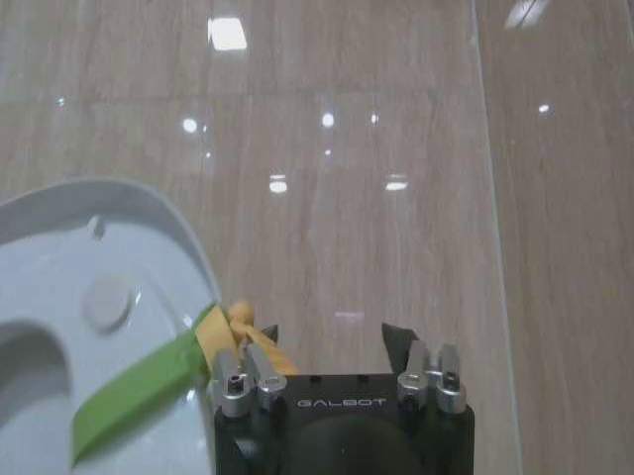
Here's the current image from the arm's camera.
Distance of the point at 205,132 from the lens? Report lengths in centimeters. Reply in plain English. The distance between the lens and the point at 205,132 is 61.0 centimeters.
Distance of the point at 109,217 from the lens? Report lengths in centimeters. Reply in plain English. The distance between the lens and the point at 109,217 is 28.9 centimeters.
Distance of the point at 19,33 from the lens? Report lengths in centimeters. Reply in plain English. The distance between the lens and the point at 19,33 is 66.1 centimeters.
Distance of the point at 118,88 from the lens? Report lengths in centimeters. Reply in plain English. The distance between the lens and the point at 118,88 is 63.5 centimeters.
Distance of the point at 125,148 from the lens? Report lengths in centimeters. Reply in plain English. The distance between the lens and the point at 125,148 is 61.1 centimeters.
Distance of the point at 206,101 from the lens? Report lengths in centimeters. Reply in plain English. The distance between the lens and the point at 206,101 is 62.0 centimeters.
